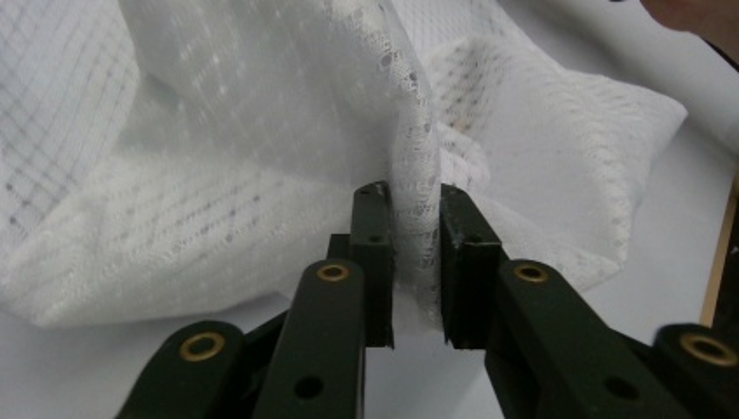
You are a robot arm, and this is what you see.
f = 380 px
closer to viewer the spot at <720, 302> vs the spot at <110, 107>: spot at <110, 107>
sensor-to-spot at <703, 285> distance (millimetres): 233
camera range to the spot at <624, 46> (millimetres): 319
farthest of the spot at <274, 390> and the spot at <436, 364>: spot at <436, 364>
